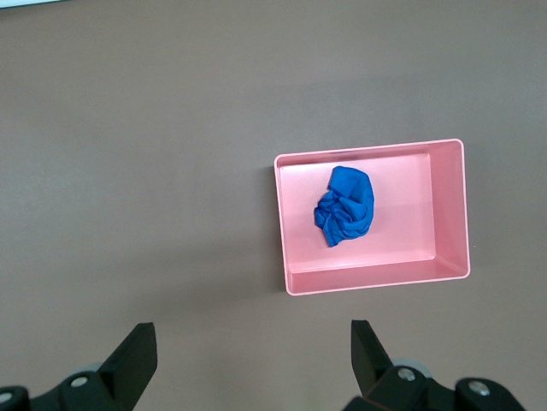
- Can you tell whether the blue cloth at pixel (x=344, y=211) is broader than 2 inches? Write 1 for yes and 0 for no.
- 1
- Looking at this picture, how long is the blue cloth at pixel (x=344, y=211)? A rough figure will do.
- My estimate is 6 inches.
